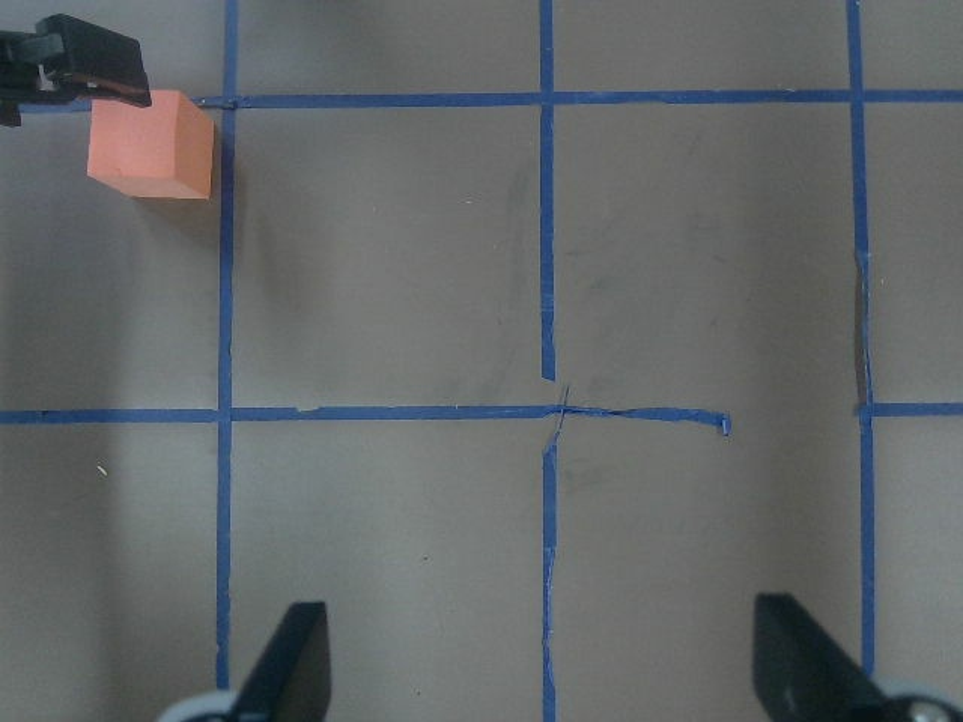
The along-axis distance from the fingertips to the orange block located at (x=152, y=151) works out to 0.328 metres.
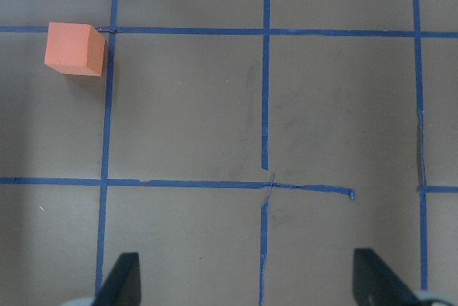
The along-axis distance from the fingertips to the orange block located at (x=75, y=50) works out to 0.344 metres.
